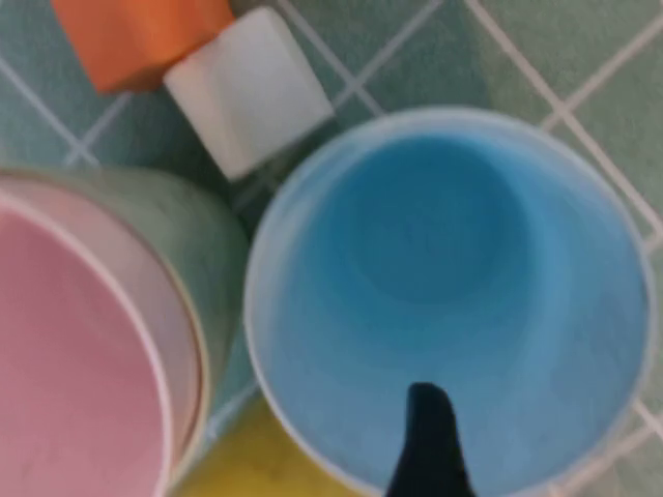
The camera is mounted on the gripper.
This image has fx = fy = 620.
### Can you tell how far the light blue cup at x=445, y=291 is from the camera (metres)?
0.197 metres

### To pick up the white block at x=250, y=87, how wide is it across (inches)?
1.4 inches

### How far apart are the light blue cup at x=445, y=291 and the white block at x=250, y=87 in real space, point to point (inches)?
3.4 inches

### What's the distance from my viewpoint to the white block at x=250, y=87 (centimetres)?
16.8 centimetres

